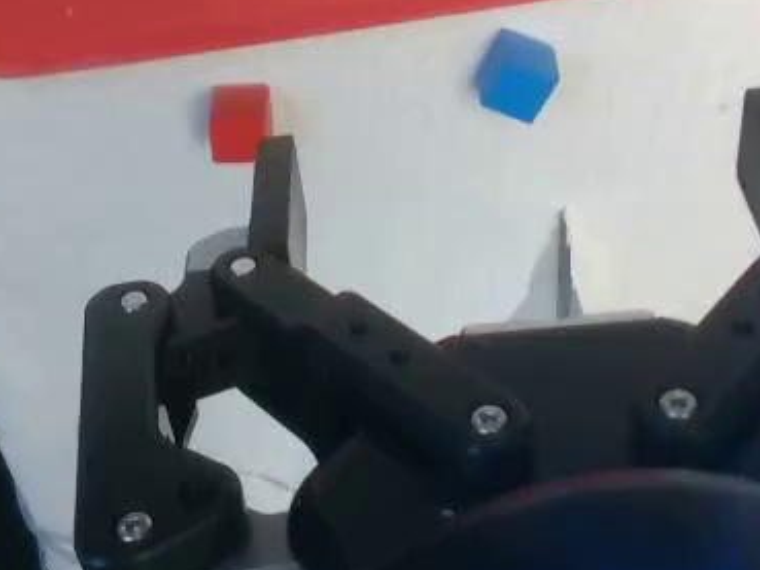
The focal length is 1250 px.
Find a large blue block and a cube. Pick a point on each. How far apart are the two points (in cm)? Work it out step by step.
Large blue block: at (515, 79), depth: about 60.6 cm
Cube: at (242, 108), depth: about 63.4 cm
Difference across the image: about 13.5 cm
Depth difference = 63.4 - 60.6 = 2.8 cm
Distance = sqrt(difference across the image^2 + depth difference^2) = sqrt(13.5^2 + 2.8^2) = 13.8 cm
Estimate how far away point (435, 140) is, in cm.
66.7
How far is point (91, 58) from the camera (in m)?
0.62
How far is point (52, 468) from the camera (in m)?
0.89
